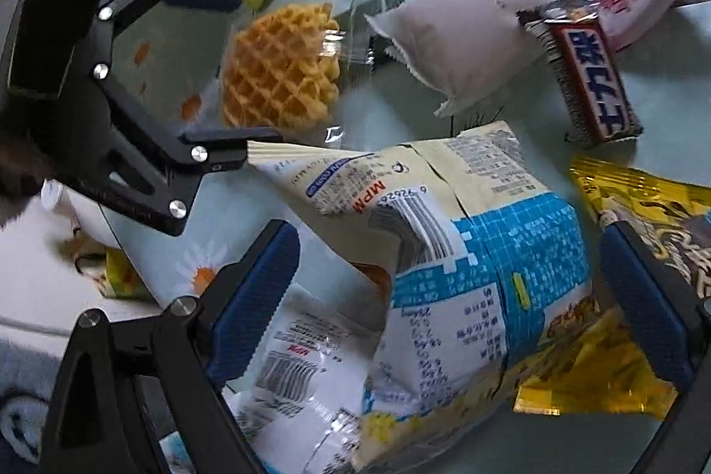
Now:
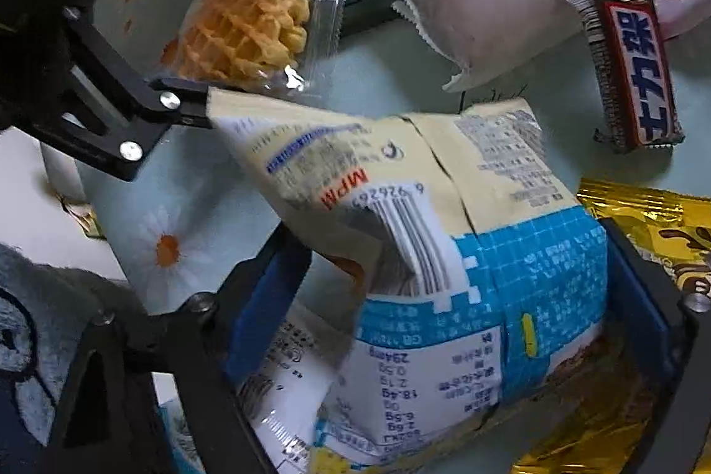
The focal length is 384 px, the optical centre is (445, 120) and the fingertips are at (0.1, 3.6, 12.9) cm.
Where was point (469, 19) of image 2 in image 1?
[450, 57]
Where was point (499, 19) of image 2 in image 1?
[474, 54]
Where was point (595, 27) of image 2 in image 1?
[552, 47]
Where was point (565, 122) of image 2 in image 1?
[541, 130]
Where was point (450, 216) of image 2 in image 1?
[448, 206]
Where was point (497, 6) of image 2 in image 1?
[472, 43]
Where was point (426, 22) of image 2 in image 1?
[415, 62]
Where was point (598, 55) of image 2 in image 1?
[557, 70]
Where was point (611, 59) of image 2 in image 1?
[568, 72]
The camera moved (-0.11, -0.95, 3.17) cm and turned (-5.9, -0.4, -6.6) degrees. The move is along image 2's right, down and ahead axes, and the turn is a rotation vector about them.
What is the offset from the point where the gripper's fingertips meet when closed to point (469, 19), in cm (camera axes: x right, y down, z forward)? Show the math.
Same point in image 1: (450, 57)
Lens distortion: small
Corrected for the turn = (450, 57) rotated by (5.9, 0.4, 6.6) degrees = (463, 17)
Disparity in x = 463 - 469 = -6 px, too small to triangulate
Depth by eye ≈ 14.4 cm
Right of the camera = (x - centre x) × depth / focal length = (469 - 445) × 14.4 / 384 = 0.9 cm
Down from the camera = (y - centre y) × depth / focal length = (19 - 120) × 14.4 / 384 = -3.8 cm
From the fingertips = (right, down, depth) - fingertips = (0.9, -3.8, 14.4) - (0.1, 3.6, 12.9) = (0.8, -7.4, 1.5) cm
Would the fingertips close on that exact spot? no
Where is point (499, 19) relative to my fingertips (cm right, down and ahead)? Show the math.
Same point in image 1: (474, 54)
Lens distortion: small
Corrected for the turn = (474, 54) rotated by (5.9, 0.4, 6.6) degrees = (487, 17)
Disparity in x = 487 - 499 = -12 px
Pixels from centre = 487 - 445 = 42 px
Depth = (focal length × move right - pixels from centre × move ahead) / disparity = (384 × (-0.11) - 42 × 3.17) / (-12) = (-42.24 - 133.14) / (-12) = -175.38 / (-12) = 14.6 cm
Right of the camera ≈ 2.1 cm
Down from the camera ≈ -4.0 cm
From the fingertips = (right, down, depth) - fingertips = (2.1, -4.0, 14.6) - (0.1, 3.6, 12.9) = (2.0, -7.6, 1.7) cm
Would the fingertips close on that exact spot? no
